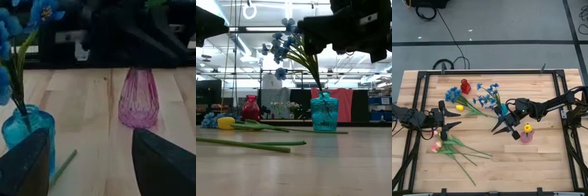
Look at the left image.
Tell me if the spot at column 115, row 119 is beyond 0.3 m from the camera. yes
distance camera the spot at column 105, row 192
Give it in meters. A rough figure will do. 0.37
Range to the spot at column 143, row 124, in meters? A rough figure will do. 0.48
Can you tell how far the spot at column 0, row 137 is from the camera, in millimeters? 470
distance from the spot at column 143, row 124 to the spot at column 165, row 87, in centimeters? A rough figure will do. 16
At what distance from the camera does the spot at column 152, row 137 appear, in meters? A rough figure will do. 0.10
